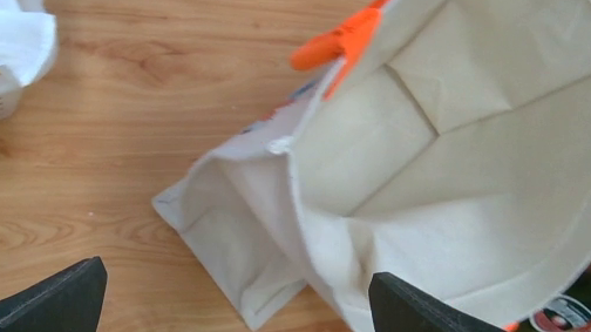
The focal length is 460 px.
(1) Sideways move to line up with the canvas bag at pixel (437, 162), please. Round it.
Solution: right: 8 in
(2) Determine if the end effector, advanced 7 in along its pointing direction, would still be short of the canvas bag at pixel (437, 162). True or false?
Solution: true
